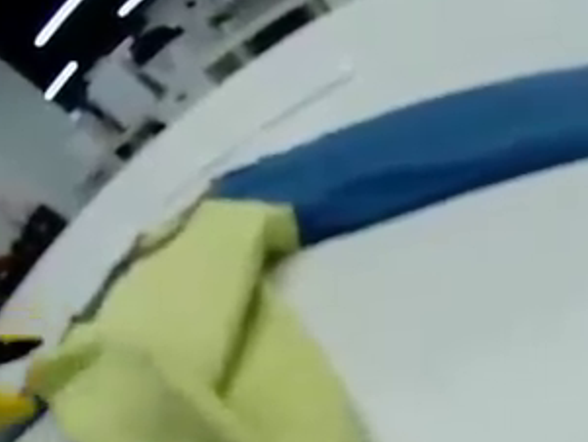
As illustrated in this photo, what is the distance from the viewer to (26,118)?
8.954 ft

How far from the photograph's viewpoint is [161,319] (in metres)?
0.286

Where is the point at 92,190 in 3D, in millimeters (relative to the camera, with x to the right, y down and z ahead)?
(-1508, -312, 2889)

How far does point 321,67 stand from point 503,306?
0.483 metres

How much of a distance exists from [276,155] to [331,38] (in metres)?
0.417

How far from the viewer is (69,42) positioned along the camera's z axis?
15.043ft

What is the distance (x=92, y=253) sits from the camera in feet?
2.232

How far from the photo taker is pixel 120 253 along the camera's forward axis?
0.531 m

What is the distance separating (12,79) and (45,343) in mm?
3374

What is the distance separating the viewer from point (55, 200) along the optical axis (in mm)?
2586

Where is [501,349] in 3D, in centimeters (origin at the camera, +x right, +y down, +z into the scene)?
(7.5, 4.1, 12.8)

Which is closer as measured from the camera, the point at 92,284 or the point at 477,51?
the point at 477,51

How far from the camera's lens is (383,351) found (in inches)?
6.26

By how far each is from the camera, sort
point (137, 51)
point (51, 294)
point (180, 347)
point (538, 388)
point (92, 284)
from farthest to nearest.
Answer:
point (137, 51)
point (51, 294)
point (92, 284)
point (180, 347)
point (538, 388)

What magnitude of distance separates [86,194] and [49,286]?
90.37 inches

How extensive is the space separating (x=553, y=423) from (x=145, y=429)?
20.8cm

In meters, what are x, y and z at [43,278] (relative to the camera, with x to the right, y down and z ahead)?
(-0.684, 0.118, 0.974)

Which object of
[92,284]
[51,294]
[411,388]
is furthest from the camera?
[51,294]

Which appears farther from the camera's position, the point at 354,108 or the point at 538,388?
the point at 354,108

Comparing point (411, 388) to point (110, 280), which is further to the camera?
point (110, 280)

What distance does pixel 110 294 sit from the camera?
0.419m

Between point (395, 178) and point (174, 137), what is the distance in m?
0.785

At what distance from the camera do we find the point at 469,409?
0.118 metres
